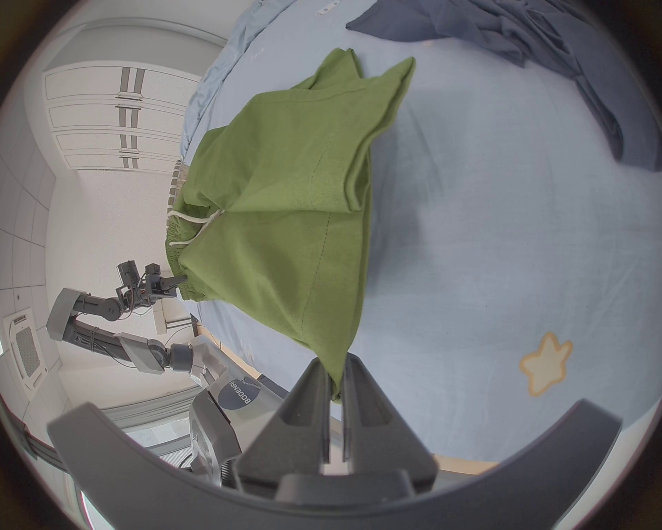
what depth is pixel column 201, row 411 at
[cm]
19.3 cm
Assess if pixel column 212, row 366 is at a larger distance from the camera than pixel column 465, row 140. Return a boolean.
True
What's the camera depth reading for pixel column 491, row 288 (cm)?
7.2 cm
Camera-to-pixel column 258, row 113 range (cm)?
14.8 cm
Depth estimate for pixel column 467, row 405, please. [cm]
7.6 cm
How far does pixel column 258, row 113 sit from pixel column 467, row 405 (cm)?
30.9 cm
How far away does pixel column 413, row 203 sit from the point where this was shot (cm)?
9.7 cm
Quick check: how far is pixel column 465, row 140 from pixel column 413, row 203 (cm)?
5.0 cm
